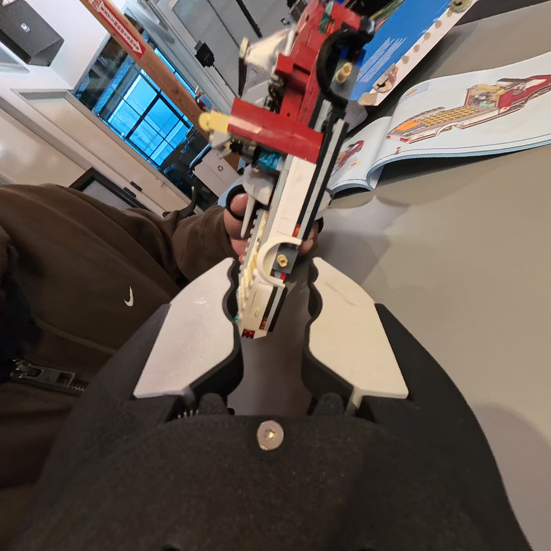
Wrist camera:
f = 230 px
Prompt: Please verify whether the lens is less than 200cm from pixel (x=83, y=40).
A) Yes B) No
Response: B

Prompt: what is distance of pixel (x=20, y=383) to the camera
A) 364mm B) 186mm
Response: B

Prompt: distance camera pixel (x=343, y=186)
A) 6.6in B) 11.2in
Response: B

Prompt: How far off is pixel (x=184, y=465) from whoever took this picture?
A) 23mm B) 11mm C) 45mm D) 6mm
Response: C

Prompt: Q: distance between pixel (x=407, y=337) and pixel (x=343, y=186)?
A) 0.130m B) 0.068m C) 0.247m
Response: C

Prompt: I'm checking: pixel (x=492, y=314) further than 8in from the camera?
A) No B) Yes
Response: A

